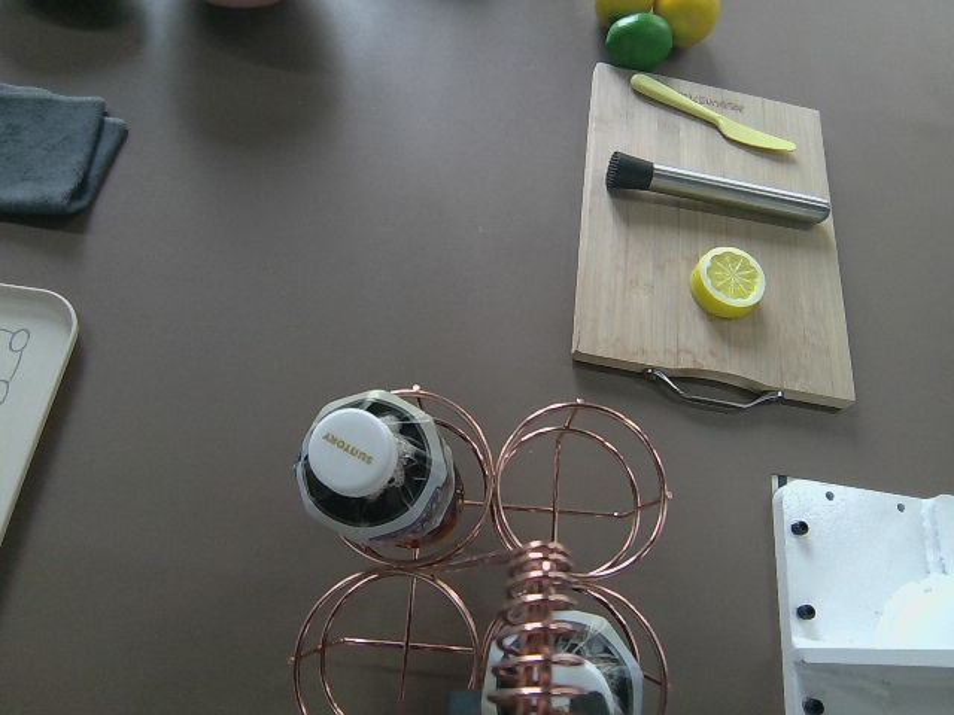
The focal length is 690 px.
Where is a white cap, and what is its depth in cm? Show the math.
Position in the image: (352, 447)
Edges: (328, 486), (376, 419)
Apparent span = √((376 − 328)² + (486 − 419)²) = 82 px
Actual span ≈ 3.7 cm
Distance from the camera = focal length × actual span ÷ apparent span = 690 × 3.7 ÷ 82 = 31.1 cm
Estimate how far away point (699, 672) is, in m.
0.48
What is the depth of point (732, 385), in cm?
57.4
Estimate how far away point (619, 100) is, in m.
0.68
